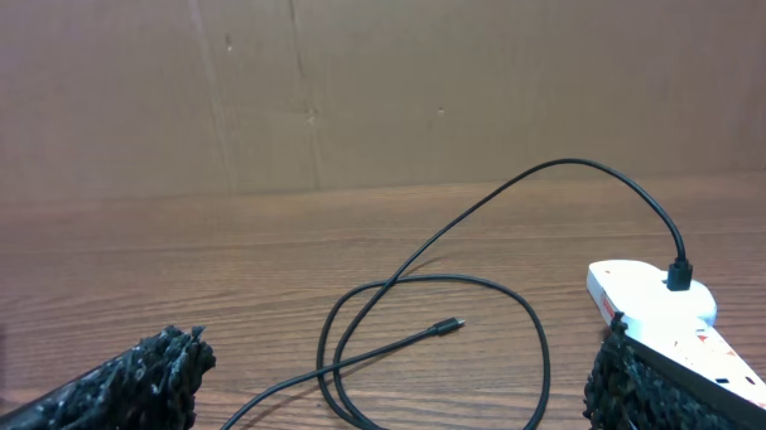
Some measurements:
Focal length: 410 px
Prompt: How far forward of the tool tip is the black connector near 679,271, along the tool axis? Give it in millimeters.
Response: About 166 millimeters.

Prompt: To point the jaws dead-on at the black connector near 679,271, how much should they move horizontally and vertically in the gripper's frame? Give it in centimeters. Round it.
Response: Right 19 centimeters and down 9 centimeters.

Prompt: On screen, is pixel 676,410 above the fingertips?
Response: No.

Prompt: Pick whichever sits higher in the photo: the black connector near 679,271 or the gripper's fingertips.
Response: The black connector near 679,271.

